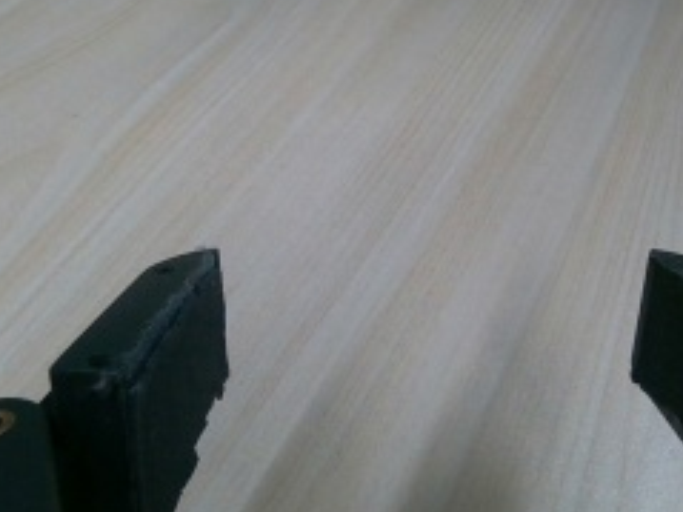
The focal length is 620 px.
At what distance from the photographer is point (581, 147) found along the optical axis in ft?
0.575

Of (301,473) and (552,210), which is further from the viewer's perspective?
(552,210)

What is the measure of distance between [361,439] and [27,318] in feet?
0.262

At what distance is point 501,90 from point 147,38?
0.111 m

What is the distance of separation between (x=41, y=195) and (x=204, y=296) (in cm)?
9.7

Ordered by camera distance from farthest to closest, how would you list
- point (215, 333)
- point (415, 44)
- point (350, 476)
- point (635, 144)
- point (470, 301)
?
point (415, 44) → point (635, 144) → point (470, 301) → point (350, 476) → point (215, 333)

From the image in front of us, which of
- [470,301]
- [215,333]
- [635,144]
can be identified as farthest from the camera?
[635,144]

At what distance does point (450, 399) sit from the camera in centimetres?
13.5

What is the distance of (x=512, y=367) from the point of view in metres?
0.139

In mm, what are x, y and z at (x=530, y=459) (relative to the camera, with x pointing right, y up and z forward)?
(40, -42, 128)

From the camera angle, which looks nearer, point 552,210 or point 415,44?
point 552,210

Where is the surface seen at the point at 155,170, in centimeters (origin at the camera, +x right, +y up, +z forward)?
(-4.9, 2.3, 16.7)

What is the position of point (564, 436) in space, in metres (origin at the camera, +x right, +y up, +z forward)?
(0.048, -0.039, 0.130)

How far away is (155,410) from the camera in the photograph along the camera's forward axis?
0.232ft

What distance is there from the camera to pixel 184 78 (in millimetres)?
186

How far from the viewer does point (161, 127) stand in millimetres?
176

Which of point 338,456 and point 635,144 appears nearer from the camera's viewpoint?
point 338,456

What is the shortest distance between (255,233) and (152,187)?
0.101 feet

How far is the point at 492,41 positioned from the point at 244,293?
0.390 feet

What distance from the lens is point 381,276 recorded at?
0.496 feet

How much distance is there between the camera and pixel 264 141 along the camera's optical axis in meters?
0.174

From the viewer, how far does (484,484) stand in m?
0.125
